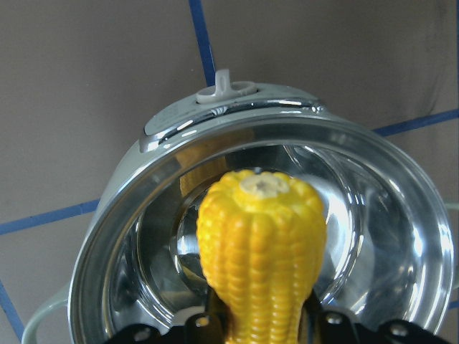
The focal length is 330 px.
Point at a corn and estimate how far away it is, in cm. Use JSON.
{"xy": [262, 232], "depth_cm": 10.7}
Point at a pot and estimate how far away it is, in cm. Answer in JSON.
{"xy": [388, 268], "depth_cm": 24.5}
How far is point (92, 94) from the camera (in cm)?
28.3
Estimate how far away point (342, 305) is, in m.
0.275
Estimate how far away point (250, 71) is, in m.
0.297
